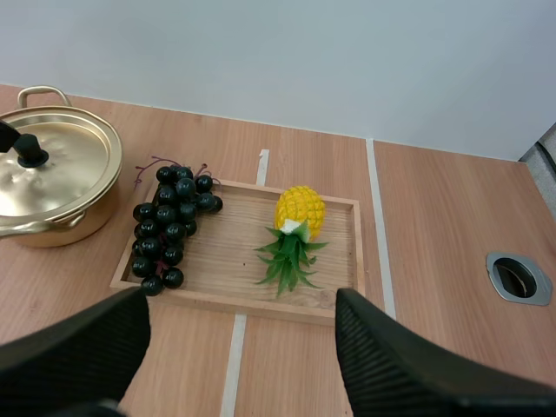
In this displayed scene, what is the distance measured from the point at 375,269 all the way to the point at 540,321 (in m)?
0.200

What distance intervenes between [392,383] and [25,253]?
0.421m

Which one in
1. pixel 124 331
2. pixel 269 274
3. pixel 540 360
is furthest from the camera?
pixel 540 360

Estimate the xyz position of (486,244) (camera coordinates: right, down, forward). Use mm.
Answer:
(276, 44, 447)

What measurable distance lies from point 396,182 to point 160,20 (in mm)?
384

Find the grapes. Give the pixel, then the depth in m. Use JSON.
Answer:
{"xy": [169, 227], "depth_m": 0.337}

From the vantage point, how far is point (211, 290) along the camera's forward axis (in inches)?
13.98

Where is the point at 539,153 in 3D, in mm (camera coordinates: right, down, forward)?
(412, -93, 530)

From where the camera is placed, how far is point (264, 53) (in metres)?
0.444

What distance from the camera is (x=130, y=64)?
18.53 inches

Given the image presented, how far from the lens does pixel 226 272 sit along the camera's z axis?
37.0 cm

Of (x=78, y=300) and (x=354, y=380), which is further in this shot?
(x=78, y=300)

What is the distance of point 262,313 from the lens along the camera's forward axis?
345 mm

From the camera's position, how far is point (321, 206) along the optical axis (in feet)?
1.235

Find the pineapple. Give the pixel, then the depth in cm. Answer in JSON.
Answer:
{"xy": [300, 209], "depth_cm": 36.1}

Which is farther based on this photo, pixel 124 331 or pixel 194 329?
pixel 194 329

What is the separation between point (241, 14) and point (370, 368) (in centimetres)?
43.2

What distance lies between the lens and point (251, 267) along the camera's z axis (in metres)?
0.378

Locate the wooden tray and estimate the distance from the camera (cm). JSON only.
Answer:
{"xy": [225, 269], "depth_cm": 37.1}

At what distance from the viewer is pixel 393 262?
16.26 inches
